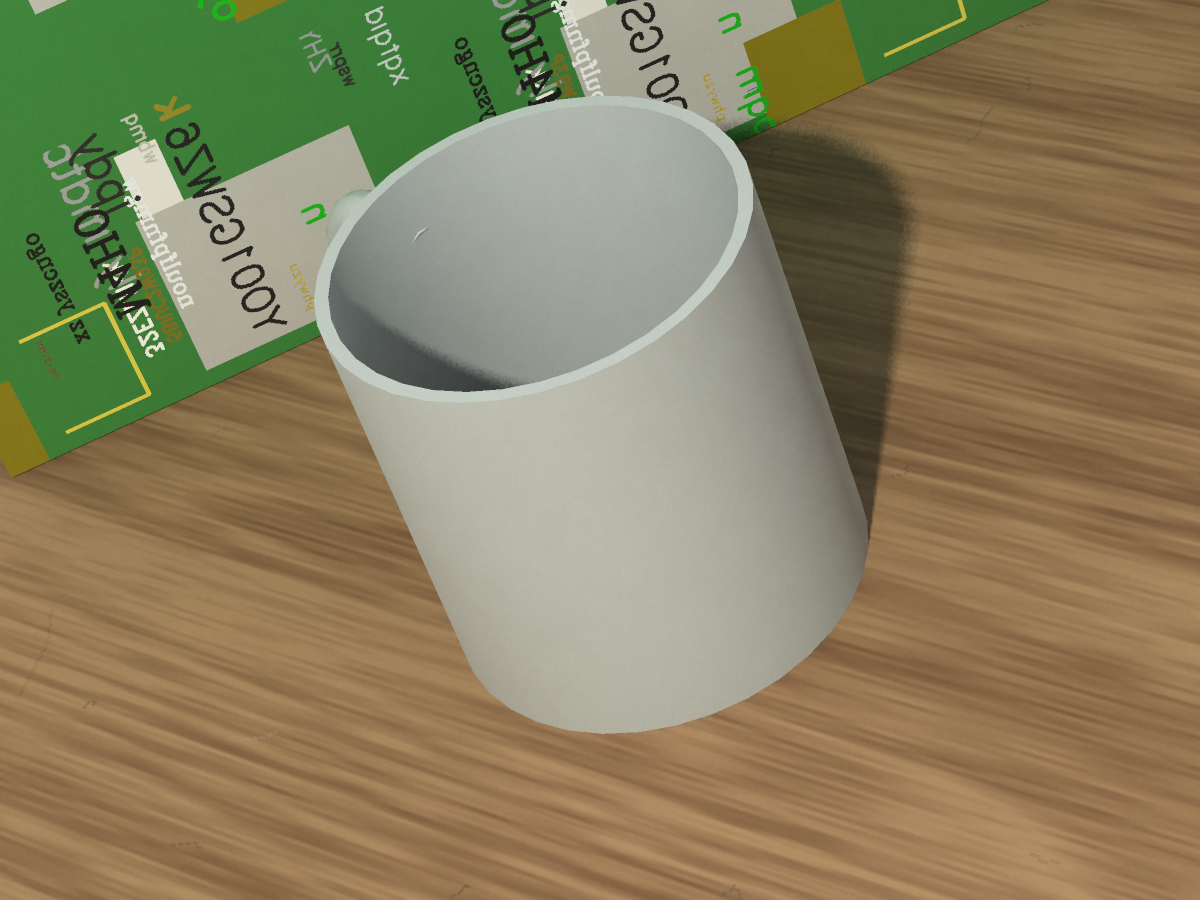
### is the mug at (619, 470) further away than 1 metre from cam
no

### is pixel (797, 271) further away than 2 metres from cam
no

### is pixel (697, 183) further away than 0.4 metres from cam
yes

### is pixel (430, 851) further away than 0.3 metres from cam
yes

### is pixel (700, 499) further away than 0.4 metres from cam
yes

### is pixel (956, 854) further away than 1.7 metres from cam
no

